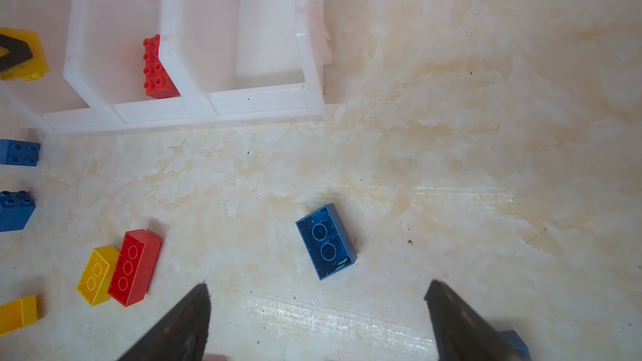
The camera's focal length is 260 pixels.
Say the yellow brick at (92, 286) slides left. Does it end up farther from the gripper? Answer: yes
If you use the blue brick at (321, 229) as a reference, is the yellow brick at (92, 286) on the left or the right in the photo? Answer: left
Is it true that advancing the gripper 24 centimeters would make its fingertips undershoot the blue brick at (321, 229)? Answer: no
